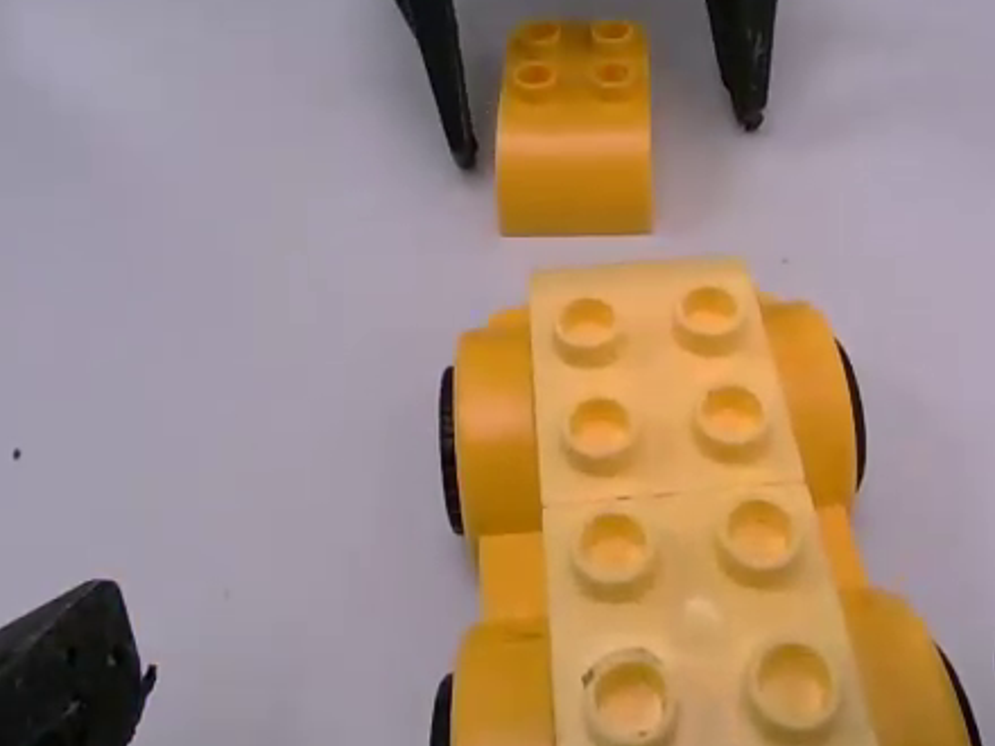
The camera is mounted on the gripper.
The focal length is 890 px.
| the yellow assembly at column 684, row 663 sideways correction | right 0.012 meters |
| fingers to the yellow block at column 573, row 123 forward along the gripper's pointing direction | 0.108 meters |
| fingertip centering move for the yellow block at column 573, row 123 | right 0.001 meters; up 0.027 meters |
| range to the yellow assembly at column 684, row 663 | 0.092 meters |
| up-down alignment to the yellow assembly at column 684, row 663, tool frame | down 0.001 meters |
